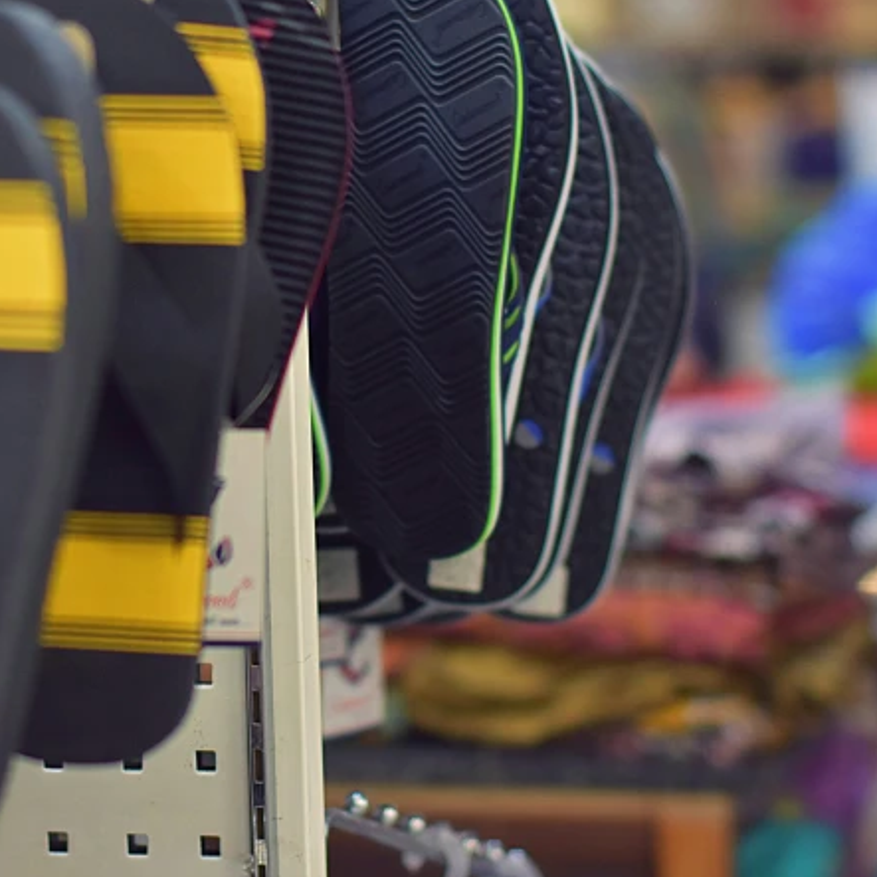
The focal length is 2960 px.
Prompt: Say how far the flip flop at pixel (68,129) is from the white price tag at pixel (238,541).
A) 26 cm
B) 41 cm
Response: B) 41 cm

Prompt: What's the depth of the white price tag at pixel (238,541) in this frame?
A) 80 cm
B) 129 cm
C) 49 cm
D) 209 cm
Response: B) 129 cm

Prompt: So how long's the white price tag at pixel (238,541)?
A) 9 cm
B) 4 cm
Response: A) 9 cm

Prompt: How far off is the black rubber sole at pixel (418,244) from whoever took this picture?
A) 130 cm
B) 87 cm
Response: A) 130 cm

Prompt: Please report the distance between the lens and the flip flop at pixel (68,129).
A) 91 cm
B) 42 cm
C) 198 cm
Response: A) 91 cm

